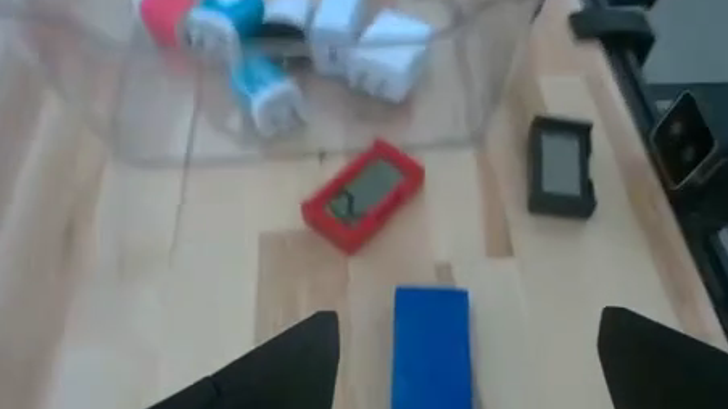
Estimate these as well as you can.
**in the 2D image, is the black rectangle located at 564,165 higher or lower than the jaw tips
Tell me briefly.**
In the 2D image, the black rectangle located at 564,165 appears higher than the jaw tips.

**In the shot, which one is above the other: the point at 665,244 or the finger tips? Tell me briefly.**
In the shot, the point at 665,244 is above the finger tips.

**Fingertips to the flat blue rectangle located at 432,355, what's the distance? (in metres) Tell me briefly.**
Something like 0.135 m.

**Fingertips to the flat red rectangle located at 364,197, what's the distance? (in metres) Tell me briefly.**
Something like 0.190 m.

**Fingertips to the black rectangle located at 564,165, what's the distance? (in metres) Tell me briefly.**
Something like 0.223 m.

